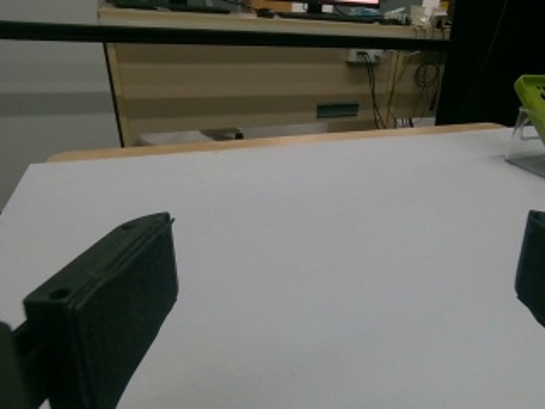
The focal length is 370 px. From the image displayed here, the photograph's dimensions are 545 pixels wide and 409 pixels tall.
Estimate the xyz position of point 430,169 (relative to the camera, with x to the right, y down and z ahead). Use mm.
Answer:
(195, -43, 442)

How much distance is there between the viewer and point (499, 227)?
0.320 m

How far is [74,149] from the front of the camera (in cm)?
138.4

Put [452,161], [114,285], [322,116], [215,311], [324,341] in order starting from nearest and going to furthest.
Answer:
[114,285]
[324,341]
[215,311]
[452,161]
[322,116]

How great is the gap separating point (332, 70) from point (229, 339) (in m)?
1.537

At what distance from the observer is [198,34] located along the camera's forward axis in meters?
1.061

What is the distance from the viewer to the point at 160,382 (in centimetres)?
18.6

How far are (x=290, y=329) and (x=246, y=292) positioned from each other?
43 mm

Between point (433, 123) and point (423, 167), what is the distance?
4.954 ft

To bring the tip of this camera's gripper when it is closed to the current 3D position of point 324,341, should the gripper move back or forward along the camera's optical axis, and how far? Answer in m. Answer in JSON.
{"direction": "forward", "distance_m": 0.095}

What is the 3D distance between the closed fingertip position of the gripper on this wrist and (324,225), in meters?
0.209

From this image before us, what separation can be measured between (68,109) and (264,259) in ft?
4.265

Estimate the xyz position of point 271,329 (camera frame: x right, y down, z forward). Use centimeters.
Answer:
(0.0, 7.3, 21.5)

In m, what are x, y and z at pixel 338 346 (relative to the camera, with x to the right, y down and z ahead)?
(0.037, 0.080, 0.204)

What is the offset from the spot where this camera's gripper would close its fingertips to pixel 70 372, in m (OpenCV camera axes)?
(-0.051, 0.019, -0.052)

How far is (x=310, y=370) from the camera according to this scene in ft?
0.624

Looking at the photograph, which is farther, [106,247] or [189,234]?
[189,234]

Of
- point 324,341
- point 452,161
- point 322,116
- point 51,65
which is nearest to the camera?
point 324,341

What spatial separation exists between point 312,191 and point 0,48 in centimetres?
126.2

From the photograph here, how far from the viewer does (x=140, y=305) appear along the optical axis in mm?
77

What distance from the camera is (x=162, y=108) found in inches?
56.77

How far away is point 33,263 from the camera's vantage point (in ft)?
0.883

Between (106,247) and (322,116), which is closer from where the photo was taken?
(106,247)

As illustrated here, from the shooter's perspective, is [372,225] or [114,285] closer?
[114,285]

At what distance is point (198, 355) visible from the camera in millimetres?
200

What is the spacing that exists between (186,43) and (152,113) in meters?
0.444

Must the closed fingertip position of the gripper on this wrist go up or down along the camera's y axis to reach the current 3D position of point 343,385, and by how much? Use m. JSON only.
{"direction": "down", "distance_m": 0.083}
